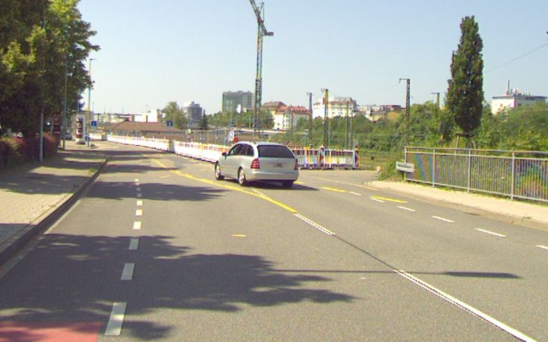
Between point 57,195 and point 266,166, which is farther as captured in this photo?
point 266,166

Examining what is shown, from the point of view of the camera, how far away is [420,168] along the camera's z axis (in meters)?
25.3

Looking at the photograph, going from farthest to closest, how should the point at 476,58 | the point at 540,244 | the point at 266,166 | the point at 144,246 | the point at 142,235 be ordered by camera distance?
1. the point at 476,58
2. the point at 266,166
3. the point at 540,244
4. the point at 142,235
5. the point at 144,246

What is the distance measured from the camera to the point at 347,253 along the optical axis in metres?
9.06

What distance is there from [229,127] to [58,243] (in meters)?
30.0

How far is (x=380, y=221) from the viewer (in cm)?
1273

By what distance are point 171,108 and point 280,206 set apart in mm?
53477

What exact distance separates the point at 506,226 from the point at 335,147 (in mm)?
25341

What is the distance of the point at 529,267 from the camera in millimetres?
8752

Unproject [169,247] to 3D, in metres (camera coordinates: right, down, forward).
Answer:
(-1.41, 0.98, 9.01)

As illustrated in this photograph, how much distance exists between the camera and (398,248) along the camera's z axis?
9.75 metres

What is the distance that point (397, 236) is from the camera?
431 inches

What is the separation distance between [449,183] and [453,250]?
14.0 meters

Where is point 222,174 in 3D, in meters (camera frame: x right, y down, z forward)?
(-1.82, 0.11, 23.56)

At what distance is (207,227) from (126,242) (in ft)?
6.14

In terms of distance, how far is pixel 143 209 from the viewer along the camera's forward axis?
43.5 feet

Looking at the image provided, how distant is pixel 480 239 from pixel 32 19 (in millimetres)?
24371

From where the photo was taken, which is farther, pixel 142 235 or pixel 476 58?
pixel 476 58

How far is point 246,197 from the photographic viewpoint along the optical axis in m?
16.3

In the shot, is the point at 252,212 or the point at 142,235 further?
the point at 252,212

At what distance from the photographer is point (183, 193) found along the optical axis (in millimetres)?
16601

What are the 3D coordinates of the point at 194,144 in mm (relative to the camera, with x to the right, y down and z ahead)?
(-5521, -1742, 46361)

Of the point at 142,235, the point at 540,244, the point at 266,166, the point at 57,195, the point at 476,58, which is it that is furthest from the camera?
the point at 476,58
